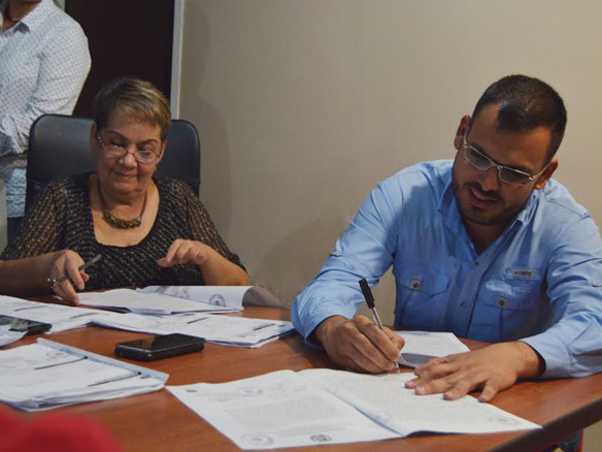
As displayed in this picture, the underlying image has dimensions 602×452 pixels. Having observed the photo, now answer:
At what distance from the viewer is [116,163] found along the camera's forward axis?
205cm

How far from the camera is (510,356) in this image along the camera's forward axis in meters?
1.25

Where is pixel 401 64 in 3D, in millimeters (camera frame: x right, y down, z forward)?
(386, -619, 2757)

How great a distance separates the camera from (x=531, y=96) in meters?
1.53

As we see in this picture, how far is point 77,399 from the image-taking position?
973 mm

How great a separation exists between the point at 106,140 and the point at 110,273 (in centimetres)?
38

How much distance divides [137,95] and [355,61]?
1.11 meters

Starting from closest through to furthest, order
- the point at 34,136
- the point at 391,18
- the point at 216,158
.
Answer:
the point at 34,136 < the point at 391,18 < the point at 216,158

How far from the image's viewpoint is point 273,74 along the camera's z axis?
3.22 metres

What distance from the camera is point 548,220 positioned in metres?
1.68

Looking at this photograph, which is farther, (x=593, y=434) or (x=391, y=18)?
(x=391, y=18)

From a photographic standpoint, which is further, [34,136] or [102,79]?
[102,79]

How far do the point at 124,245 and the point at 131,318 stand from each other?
0.60m

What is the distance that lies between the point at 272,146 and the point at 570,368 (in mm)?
2084

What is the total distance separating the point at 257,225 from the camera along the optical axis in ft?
10.9

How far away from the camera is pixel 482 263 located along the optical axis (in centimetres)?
169

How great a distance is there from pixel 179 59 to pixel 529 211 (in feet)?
7.97

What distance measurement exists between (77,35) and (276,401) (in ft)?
6.63

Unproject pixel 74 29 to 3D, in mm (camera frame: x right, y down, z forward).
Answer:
(-828, -718, 2625)

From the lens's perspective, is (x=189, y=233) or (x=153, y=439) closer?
(x=153, y=439)

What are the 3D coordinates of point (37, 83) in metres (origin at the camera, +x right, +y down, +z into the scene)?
(-0.94, -0.51, 2.57)

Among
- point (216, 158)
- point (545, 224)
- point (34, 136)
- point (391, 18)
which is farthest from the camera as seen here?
point (216, 158)

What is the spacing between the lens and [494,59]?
2488 mm
